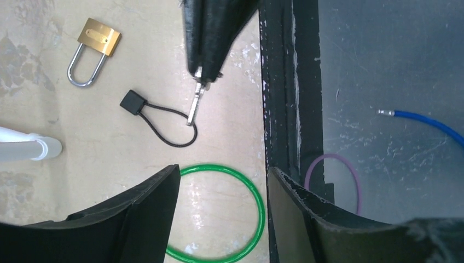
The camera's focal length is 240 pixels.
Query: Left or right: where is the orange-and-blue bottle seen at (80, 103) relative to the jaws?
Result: No orange-and-blue bottle visible.
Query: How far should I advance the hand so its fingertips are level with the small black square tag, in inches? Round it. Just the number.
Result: 9
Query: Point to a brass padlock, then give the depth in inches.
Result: (93, 52), 16 inches
